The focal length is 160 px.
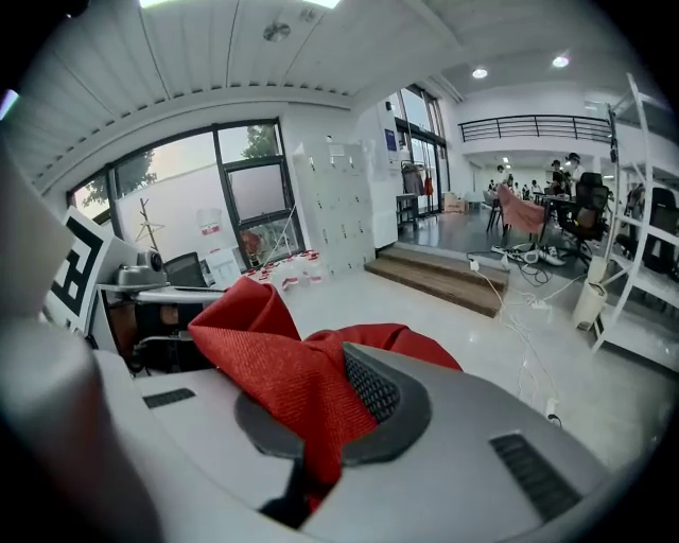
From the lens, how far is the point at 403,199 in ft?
8.777

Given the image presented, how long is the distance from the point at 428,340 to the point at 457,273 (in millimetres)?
1565

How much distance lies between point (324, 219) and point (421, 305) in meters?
1.465

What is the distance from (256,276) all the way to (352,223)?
1.405 meters

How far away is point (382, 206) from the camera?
231.4cm

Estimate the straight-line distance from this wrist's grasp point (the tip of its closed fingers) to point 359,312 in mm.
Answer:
1556

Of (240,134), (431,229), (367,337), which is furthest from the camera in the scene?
(431,229)

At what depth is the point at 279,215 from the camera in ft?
7.426

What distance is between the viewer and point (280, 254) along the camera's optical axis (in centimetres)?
243.9

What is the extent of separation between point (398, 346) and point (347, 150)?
226.0 centimetres

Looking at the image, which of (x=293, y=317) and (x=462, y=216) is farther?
(x=462, y=216)

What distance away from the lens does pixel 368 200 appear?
86.23 inches

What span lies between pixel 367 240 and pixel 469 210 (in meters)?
4.566

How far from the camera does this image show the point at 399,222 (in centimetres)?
324.5

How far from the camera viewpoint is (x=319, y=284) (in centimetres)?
204.9

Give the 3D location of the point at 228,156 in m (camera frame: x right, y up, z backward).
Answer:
(-1.529, 1.541, -1.662)

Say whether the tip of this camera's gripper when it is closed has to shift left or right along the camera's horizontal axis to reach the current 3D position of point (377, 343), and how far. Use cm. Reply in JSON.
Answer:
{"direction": "right", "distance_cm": 11.6}

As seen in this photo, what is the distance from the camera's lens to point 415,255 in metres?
2.155

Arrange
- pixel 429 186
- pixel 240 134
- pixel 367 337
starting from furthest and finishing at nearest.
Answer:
pixel 429 186 > pixel 240 134 > pixel 367 337

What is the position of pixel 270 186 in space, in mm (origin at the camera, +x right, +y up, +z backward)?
(-1047, 1233, -2124)

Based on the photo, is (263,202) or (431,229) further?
(431,229)

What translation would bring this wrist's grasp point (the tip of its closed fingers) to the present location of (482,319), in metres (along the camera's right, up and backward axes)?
(1.256, -0.397, -0.997)

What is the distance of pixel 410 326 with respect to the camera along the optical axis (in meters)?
1.293

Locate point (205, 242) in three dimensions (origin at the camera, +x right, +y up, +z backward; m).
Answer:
(-1.435, 0.281, -1.398)

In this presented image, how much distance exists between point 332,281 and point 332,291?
0.536 ft

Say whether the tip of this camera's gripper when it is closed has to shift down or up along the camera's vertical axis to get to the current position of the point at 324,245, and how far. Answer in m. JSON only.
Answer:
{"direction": "up", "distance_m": 0.344}

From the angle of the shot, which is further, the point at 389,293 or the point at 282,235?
the point at 282,235
